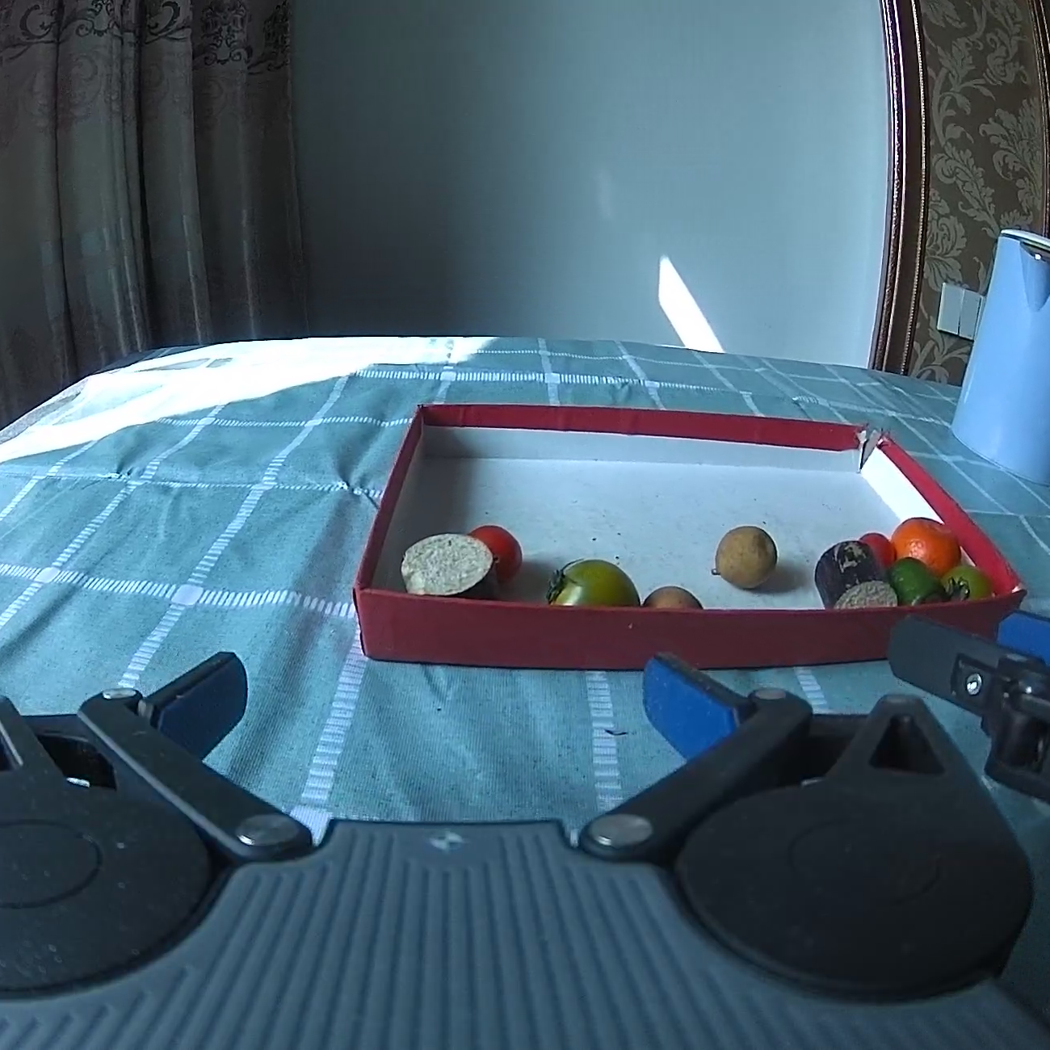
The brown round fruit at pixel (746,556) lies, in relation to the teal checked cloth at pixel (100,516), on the right side of it in the image.
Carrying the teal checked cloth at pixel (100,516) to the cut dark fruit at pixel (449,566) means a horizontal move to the right in the frame.
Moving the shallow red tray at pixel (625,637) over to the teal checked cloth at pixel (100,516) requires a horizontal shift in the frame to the left.
